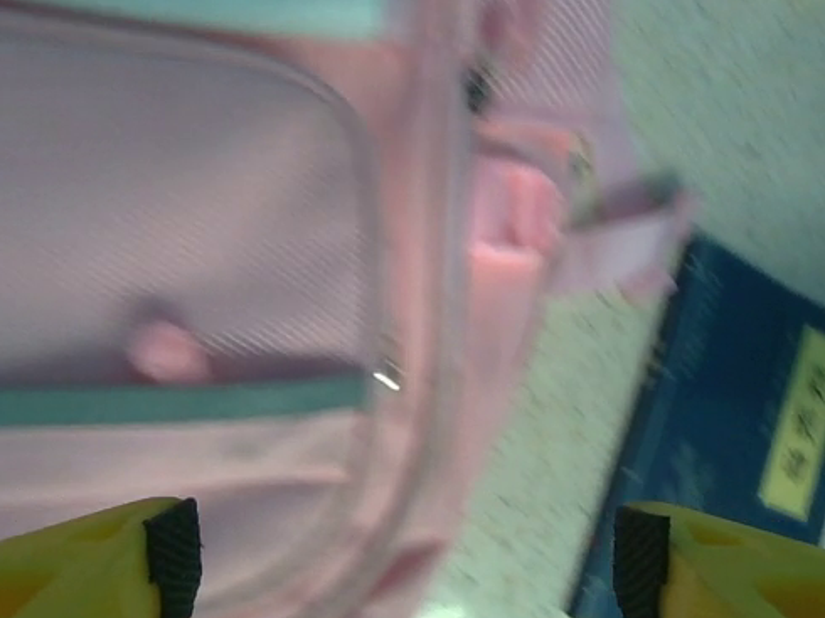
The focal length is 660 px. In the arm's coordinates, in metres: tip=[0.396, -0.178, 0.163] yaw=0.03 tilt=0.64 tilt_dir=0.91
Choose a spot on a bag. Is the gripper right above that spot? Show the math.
Bag: pixel (228, 263)
Going straight down, the gripper lands at: (271, 431)
Error right in the image ≈ -0.010 m
Error up in the image ≈ 0.042 m
Image right, in the arm's axes = (cos(yaw), sin(yaw)) = (cos(0.03), sin(0.03)) = (1.000, 0.030)
Image up, in the arm's axes = (-sin(yaw), cos(yaw)) = (-0.030, 1.000)
Move = error right * image right + error up * image up = -0.010 * (1.000, 0.030) + 0.042 * (-0.030, 1.000) = (-0.011, 0.042) m
Target = tip + move = (0.396, -0.178) + (-0.011, 0.042) = (0.385, -0.136) m
Distance to move = sqrt((-0.011)^2 + 0.042^2) = 0.043 m
Lined up (within 0.02 m)? 0.043 >= 0.02, so no
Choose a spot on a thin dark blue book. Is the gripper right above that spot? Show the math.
Thin dark blue book: pixel (743, 406)
Going straight down, the gripper lands at: (271, 431)
Error right in the image ≈ 0.246 m
Error up in the image ≈ -0.018 m (measured parallel to the ground, though from here the point appears above the landing spot)
Image right, in the arm's axes = (cos(yaw), sin(yaw)) = (cos(0.03), sin(0.03)) = (1.000, 0.030)
Image up, in the arm's axes = (-sin(yaw), cos(yaw)) = (-0.030, 1.000)
Move = error right * image right + error up * image up = 0.246 * (1.000, 0.030) + (-0.018) * (-0.030, 1.000) = (0.247, -0.011) m
Target = tip + move = (0.396, -0.178) + (0.247, -0.011) = (0.643, -0.189) m
Distance to move = sqrt(0.247^2 + (-0.011)^2) = 0.247 m
Lined up (within 0.02 m)? 0.247 >= 0.02, so no
